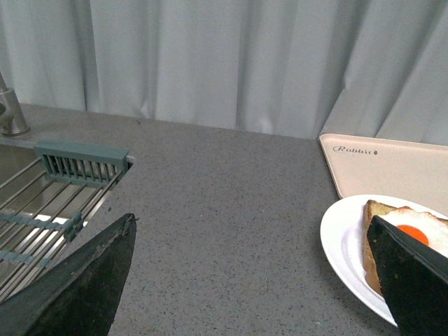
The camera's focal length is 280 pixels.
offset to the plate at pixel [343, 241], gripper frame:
right by 6.1 inches, down by 8.1 inches and forward by 8.1 inches
